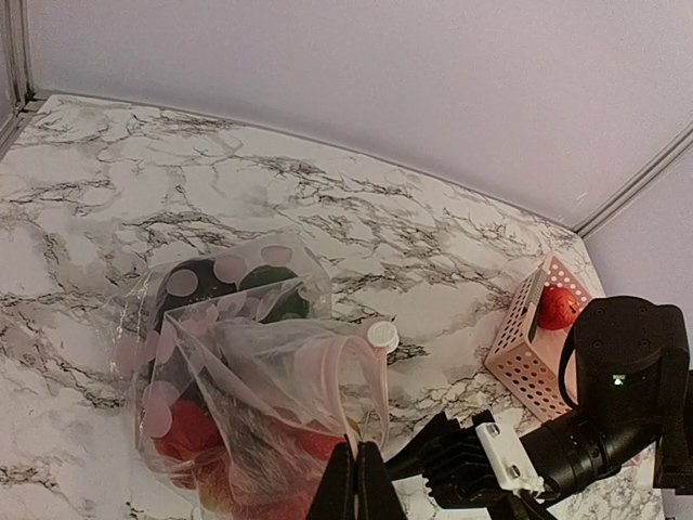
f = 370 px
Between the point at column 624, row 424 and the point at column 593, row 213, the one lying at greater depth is the point at column 593, row 213.
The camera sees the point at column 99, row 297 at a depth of 11.1 inches.
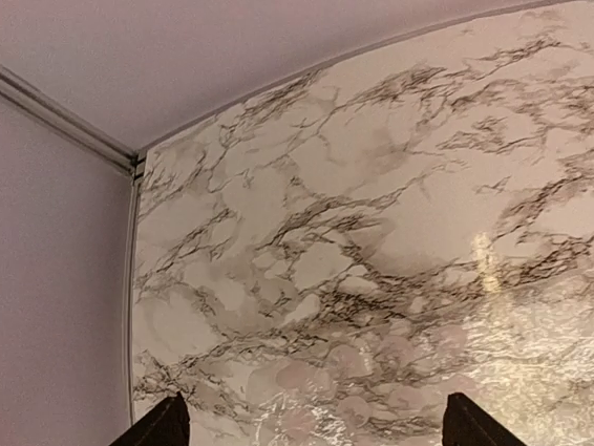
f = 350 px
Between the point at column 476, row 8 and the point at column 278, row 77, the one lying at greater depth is the point at column 278, row 77.
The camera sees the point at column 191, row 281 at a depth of 15.2 inches.
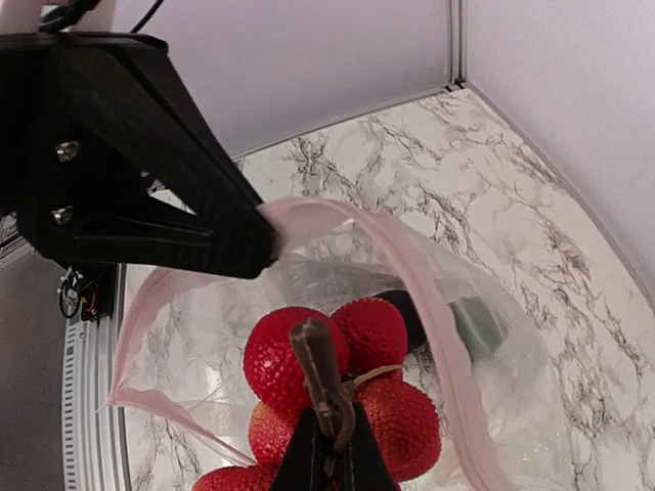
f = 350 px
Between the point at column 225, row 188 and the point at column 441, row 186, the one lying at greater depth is the point at column 441, row 186.
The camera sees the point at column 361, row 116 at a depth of 24.7 inches.
